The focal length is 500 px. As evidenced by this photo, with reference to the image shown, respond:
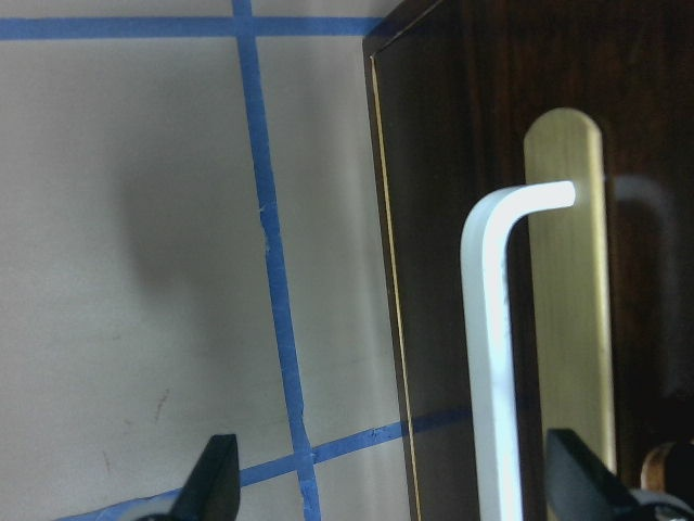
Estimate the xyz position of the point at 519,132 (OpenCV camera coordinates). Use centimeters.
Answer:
(5.7, -4.3, 16.7)

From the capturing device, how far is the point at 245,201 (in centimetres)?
26.8

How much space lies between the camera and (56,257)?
0.241 m

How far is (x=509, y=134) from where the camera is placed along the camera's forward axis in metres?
0.172

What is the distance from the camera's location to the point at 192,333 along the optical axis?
0.869 feet

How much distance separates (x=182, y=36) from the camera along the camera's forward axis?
0.825 ft

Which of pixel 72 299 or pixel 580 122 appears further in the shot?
pixel 72 299

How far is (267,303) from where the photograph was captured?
0.277 metres

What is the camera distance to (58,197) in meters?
0.239

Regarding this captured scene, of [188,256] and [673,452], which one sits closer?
[673,452]

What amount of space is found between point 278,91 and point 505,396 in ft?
0.651

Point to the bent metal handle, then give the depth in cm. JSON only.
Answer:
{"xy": [489, 380], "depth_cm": 14.4}

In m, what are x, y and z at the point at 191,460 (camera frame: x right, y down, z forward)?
(-0.085, 0.107, 0.270)

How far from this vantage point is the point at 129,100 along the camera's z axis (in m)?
0.246

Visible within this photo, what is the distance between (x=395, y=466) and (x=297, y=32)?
260 millimetres

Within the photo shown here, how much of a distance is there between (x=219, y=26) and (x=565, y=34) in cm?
18.0

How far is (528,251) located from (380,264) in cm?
13.9

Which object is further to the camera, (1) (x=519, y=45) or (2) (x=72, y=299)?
(2) (x=72, y=299)

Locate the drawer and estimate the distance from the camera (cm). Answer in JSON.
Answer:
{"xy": [445, 163], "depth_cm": 21.6}
